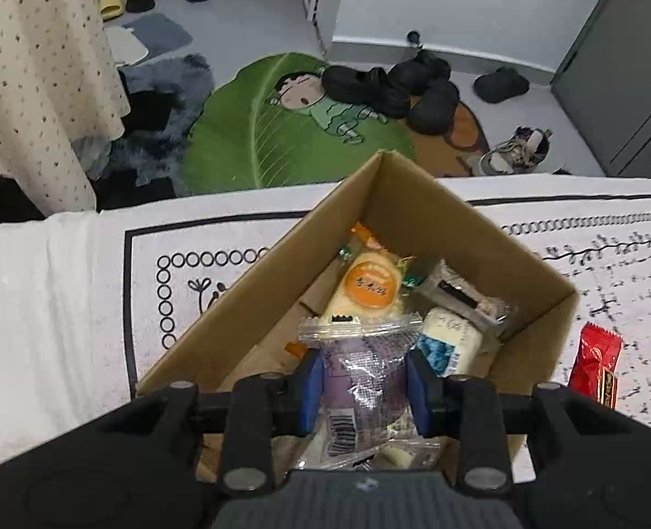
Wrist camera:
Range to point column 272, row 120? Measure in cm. It's about 98.6 centimetres away.
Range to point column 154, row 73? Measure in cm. It's about 101.6 centimetres away.
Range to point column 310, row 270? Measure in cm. It's about 26.3 centimetres away.
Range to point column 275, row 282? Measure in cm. It's about 21.9 centimetres away.
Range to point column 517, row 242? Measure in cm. It's about 21.9 centimetres away.
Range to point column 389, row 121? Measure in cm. It's about 104.4 centimetres away.
